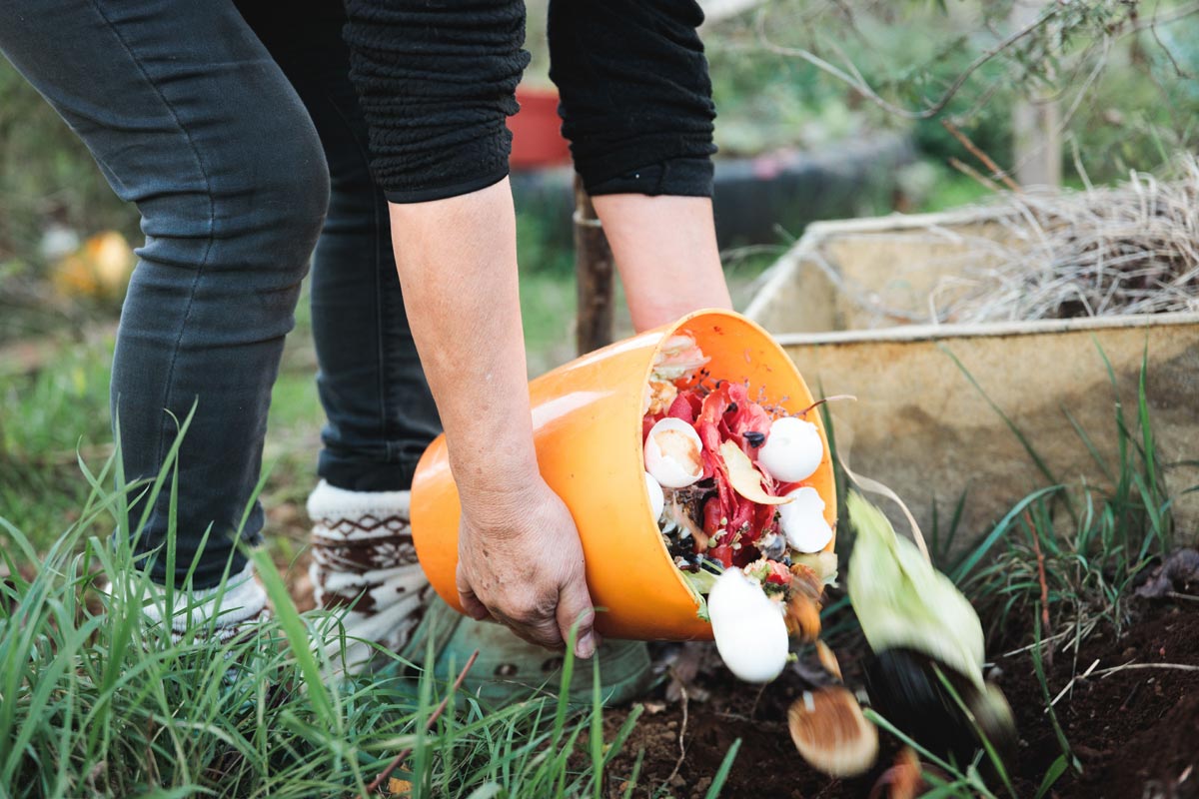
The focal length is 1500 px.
Side to side, the width of the white eggshell at (747, 628) is about 36 mm.
The estimated depth of the orange bucket from the camera is 781 mm.
Of the wooden stake at (592, 276) and the white eggshell at (747, 628), the shallower in depth is the white eggshell.
The real width of the orange bucket is roughly 223 mm.
Seen from the camera, the patterned wool sock at (366, 566) lies at a depth of 1021 mm.
For the wooden stake at (592, 276), the width is 28 mm.
Measured end to end, the white eggshell at (747, 628) is approximately 61 mm.
